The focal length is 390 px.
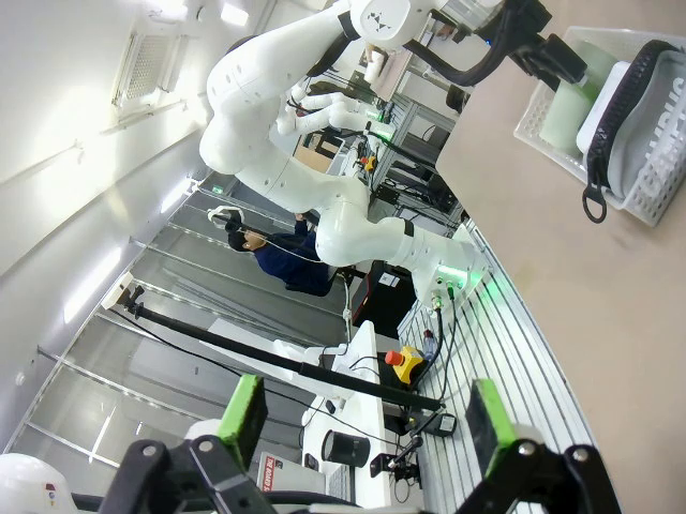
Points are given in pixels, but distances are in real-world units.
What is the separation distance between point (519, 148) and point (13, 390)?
11.932 feet

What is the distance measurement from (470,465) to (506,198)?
527 mm

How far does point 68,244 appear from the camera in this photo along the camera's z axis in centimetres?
289.4

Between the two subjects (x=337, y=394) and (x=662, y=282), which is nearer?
(x=662, y=282)

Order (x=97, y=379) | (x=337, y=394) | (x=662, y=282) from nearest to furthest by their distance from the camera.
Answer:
(x=662, y=282) → (x=337, y=394) → (x=97, y=379)

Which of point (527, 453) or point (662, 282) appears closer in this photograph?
point (527, 453)

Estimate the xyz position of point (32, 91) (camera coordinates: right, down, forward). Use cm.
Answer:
(-209.6, -122.7, 188.9)

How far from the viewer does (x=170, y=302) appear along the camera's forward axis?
153.28 inches

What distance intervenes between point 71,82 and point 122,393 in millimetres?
2669

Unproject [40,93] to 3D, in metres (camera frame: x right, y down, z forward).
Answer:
(-2.093, -1.241, 1.975)

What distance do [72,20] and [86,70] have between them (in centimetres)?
48.4

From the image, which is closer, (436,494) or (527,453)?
(527,453)

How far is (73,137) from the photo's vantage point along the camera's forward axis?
8.283 ft

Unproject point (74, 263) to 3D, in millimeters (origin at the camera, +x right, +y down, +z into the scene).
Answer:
(-2417, -50, 3047)

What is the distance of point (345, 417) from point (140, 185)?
3.79 metres

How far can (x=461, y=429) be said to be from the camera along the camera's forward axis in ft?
2.33

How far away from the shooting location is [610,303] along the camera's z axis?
1.268ft

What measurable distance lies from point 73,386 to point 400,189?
10.571 ft

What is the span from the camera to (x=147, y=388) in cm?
319.3

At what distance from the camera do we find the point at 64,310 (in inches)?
117.94

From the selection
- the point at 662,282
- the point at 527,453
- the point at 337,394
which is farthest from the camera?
the point at 337,394

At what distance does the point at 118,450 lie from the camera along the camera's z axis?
2.68 meters

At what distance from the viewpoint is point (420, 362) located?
98.4cm
